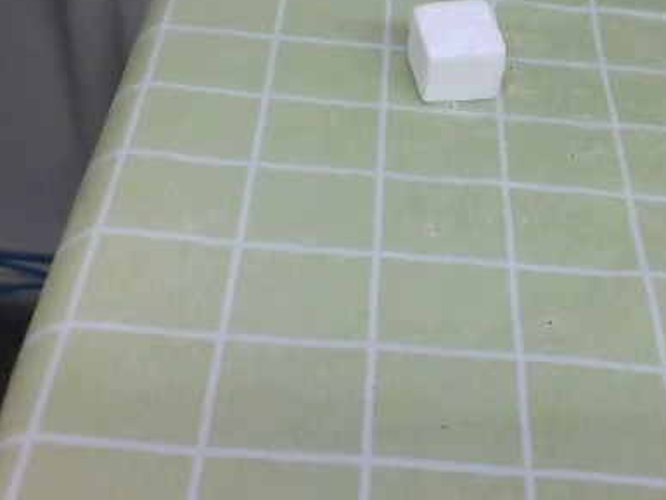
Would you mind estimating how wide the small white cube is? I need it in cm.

Looks like 4.3 centimetres.

